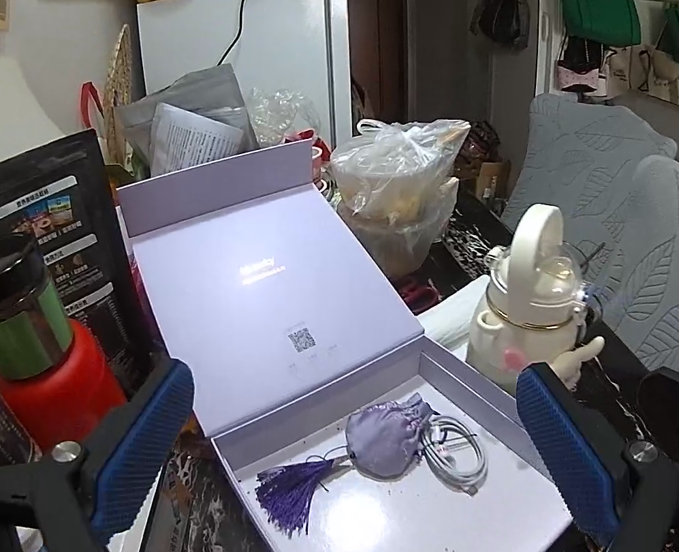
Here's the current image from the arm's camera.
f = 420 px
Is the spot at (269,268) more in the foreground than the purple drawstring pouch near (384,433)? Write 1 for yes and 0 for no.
0
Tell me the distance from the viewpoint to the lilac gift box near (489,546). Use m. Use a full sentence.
Measured from the camera, the lilac gift box near (489,546) is 0.258m away.
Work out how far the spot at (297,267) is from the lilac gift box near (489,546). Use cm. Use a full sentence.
The actual distance between the spot at (297,267) and the lilac gift box near (489,546) is close to 30.7cm.
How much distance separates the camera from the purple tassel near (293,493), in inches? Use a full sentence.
The camera is separated from the purple tassel near (293,493) by 12.0in.
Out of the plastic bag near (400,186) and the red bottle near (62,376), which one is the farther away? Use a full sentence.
Between the plastic bag near (400,186) and the red bottle near (62,376), the more distant from the lens is the plastic bag.
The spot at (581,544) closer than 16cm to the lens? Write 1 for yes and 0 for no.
0
